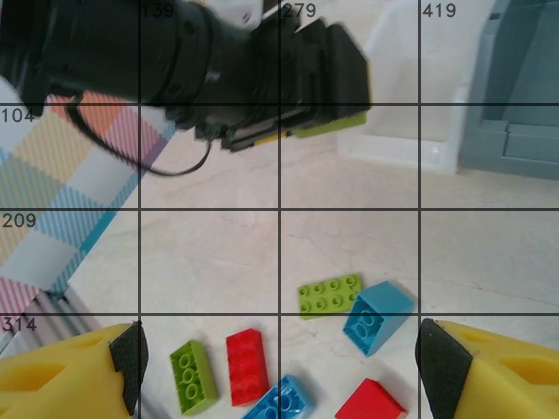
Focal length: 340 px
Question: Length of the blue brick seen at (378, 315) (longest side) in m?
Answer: 0.062 meters

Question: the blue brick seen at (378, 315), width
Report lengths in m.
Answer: 0.044 meters

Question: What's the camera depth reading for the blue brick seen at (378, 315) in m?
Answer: 0.276 meters

